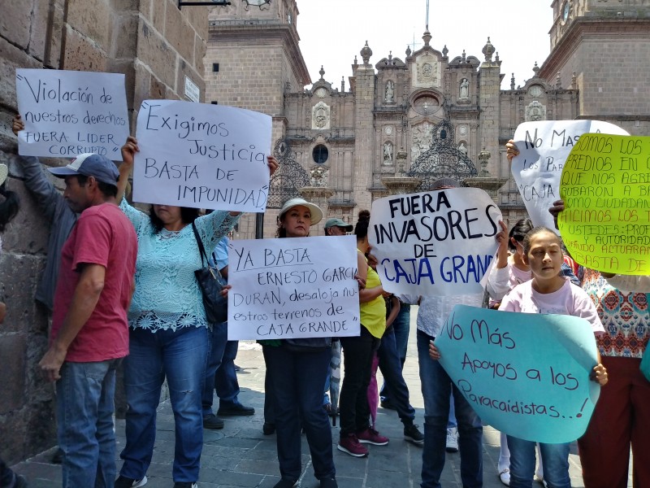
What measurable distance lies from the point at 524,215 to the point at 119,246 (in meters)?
27.9

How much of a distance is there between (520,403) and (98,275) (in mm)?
2114

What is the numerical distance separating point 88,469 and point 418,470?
227cm

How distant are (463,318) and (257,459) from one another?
6.72 ft

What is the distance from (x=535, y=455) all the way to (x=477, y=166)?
27.5 m

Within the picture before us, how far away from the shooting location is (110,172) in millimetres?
2707

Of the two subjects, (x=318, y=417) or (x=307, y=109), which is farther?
(x=307, y=109)

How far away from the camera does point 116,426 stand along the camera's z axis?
14.3 ft

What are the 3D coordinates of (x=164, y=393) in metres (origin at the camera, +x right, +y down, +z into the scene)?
(-1.60, 1.49, 5.14)

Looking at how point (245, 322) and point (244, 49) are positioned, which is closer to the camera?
point (245, 322)

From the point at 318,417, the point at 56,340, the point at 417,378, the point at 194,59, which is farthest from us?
the point at 417,378

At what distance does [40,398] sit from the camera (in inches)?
147

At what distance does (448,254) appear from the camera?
3.01m

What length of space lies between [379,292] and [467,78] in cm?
2942

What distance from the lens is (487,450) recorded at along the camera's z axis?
4.16m

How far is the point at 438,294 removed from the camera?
304 centimetres

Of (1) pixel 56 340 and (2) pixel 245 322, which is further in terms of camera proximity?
(2) pixel 245 322

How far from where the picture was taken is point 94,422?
99.3 inches

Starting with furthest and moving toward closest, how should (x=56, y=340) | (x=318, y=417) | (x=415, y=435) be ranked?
(x=415, y=435) > (x=318, y=417) > (x=56, y=340)

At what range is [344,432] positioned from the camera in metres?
4.03

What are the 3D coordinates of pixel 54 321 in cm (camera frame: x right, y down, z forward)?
(-133, 38, 253)

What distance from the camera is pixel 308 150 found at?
30.2 metres

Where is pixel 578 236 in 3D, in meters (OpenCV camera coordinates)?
(1.37, -0.04, 2.78)
